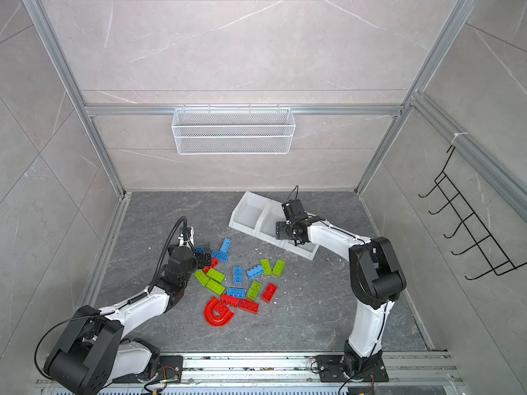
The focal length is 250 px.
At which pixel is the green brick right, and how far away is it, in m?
(252, 294), 0.882 m
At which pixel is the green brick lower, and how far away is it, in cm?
(215, 286), 90.5 cm
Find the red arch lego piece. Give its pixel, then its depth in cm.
(226, 314), 84.8 cm
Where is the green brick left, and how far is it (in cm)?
(200, 276), 94.1 cm
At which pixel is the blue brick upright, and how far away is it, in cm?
(225, 247), 99.2 cm
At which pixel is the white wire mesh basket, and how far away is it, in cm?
(270, 134), 89.9 cm
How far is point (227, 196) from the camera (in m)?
1.21
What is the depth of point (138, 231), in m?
1.08
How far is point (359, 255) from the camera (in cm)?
52.3
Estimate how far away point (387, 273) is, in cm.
53.5
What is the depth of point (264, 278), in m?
0.94
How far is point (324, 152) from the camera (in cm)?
110.5
